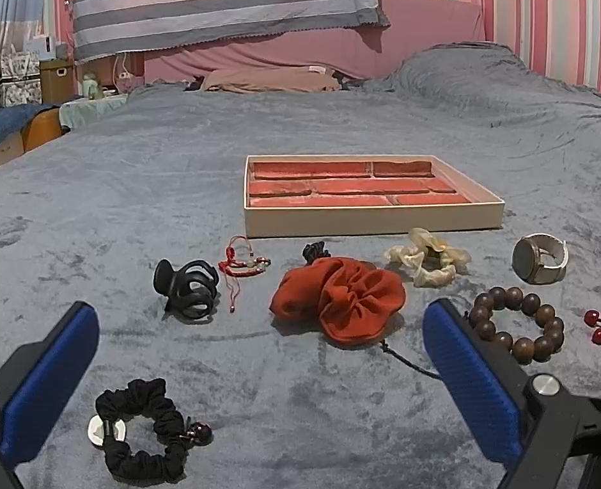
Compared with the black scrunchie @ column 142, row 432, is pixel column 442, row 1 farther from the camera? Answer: yes
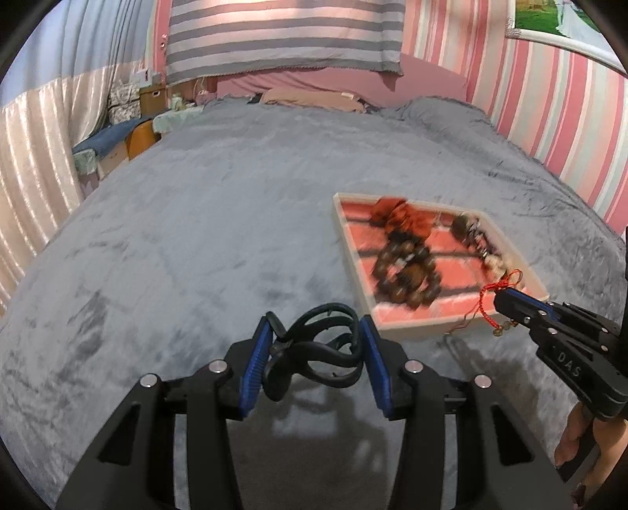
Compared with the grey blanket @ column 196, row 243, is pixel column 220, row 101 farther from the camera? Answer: yes
